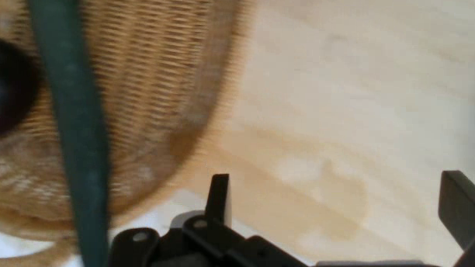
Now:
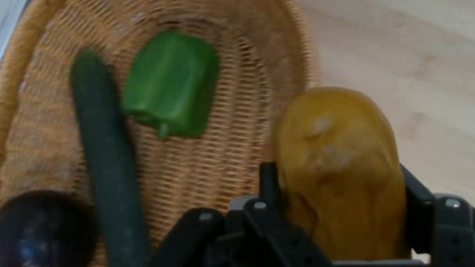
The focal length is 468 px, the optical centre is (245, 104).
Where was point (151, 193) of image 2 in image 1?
[97, 42]
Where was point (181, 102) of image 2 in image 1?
out of view
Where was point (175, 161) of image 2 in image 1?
[122, 9]
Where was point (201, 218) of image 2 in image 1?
on the gripper
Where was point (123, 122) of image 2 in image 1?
out of view
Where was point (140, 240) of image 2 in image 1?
[85, 79]
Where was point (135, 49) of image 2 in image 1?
out of view
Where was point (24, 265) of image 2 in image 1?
out of view
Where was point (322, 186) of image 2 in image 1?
out of view
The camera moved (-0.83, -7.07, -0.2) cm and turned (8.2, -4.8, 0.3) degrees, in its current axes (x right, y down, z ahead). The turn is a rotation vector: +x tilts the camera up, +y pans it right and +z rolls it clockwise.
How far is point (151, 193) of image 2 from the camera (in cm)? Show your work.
Same point in image 1: (97, 42)
Lens distortion: small
With the camera's turn undone = (97, 42) rotated by (-8.2, 4.8, -0.3) degrees = (140, 111)
Shift in y = 111 − 193 = -82 px
Pixels from centre = 111 − 104 = 7 px
Depth = (focal length × move down − pixels from centre × move ahead) / shift = (468 × (-7.07) − 7 × (-0.2)) / (-82) = (-3308.76 − (-1.4)) / (-82) = -3307.36 / (-82) = 40.3 cm
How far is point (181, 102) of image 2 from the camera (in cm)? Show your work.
Same point in image 1: out of view, so can't triangulate
Depth by eye ≈ 35.6 cm
